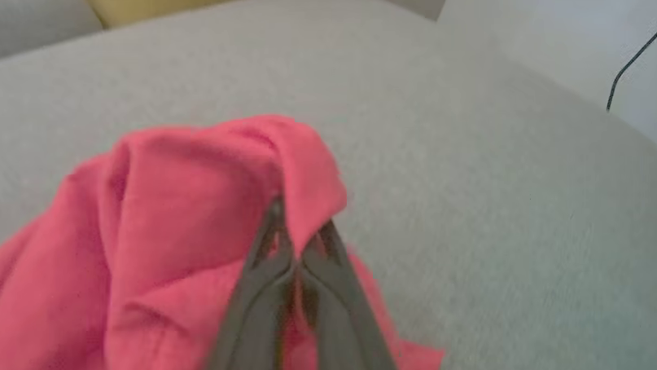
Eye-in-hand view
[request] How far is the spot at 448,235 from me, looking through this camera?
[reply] 24.6 centimeters from the camera.
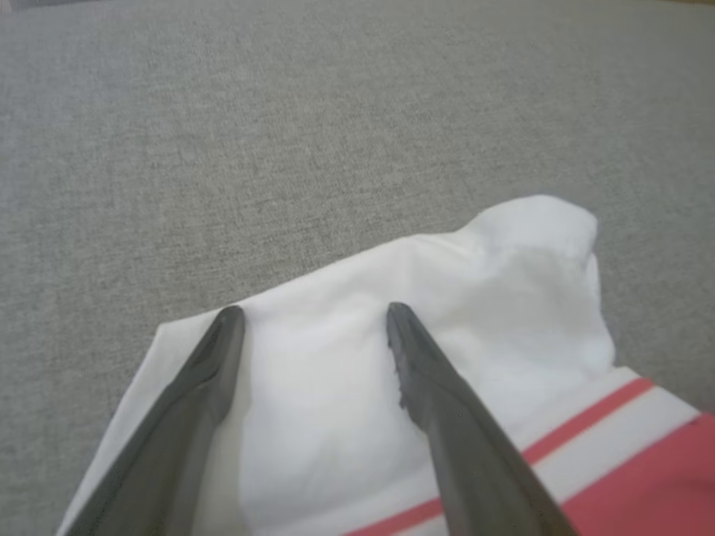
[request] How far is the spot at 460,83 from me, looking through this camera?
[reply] 15.7 centimeters from the camera.
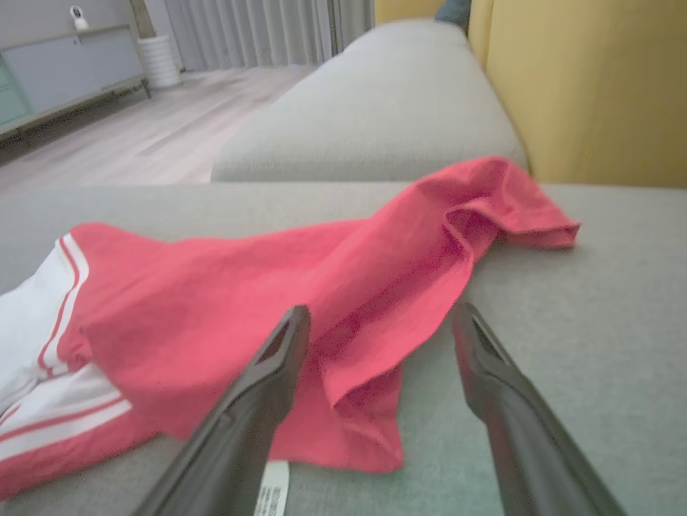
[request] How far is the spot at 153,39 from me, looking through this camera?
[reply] 297.5 centimeters from the camera.
